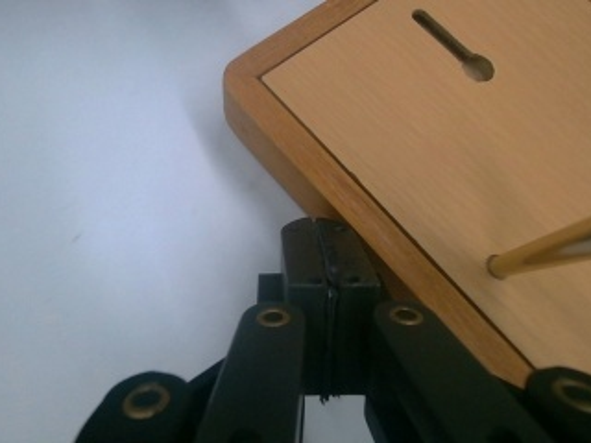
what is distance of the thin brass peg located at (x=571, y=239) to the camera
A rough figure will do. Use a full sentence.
Looking through the camera, the thin brass peg located at (x=571, y=239) is about 8 cm away.

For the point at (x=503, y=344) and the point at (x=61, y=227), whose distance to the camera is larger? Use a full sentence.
Of the point at (x=503, y=344) and the point at (x=61, y=227), the more distant from the viewpoint is the point at (x=61, y=227).

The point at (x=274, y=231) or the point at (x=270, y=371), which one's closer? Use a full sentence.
From the camera's viewpoint, the closer of the point at (x=270, y=371) and the point at (x=274, y=231) is the point at (x=270, y=371).

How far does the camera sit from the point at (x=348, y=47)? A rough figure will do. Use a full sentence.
By my estimate, the point at (x=348, y=47) is 12 cm from the camera.

